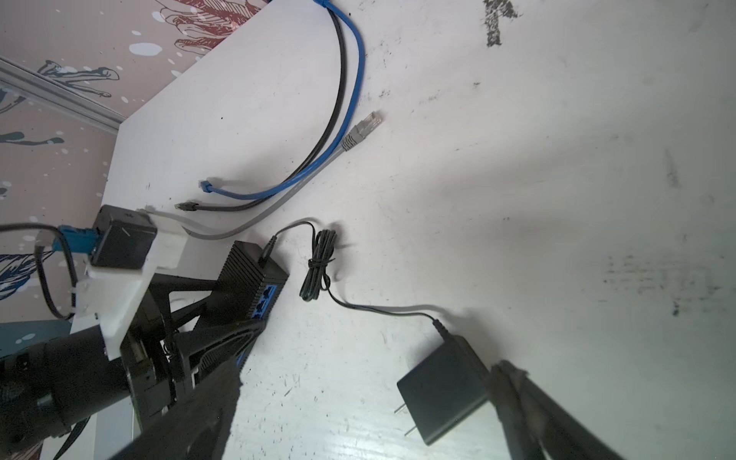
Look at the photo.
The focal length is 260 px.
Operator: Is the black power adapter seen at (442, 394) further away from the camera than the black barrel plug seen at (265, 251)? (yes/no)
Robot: No.
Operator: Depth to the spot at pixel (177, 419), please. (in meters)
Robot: 0.066 meters.
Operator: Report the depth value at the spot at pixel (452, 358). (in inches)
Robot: 6.0 inches.
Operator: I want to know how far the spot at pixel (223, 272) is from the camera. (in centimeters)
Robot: 27.1 centimeters.
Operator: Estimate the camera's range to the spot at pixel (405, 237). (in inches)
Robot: 8.3 inches.
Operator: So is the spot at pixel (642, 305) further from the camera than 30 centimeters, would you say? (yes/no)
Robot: No.
